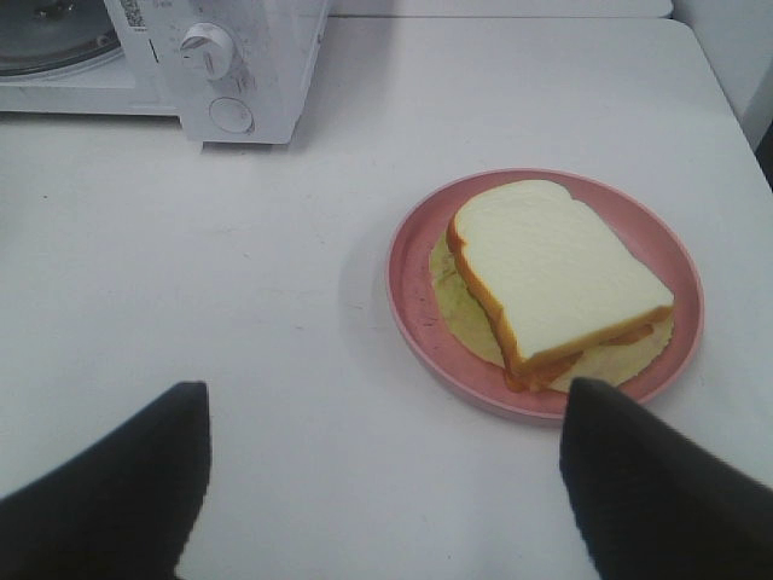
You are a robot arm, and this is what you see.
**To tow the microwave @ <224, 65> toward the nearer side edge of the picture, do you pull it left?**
yes

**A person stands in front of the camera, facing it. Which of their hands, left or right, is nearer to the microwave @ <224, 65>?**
right

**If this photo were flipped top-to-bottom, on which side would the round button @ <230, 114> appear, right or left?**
left

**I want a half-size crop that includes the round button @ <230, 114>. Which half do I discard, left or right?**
right

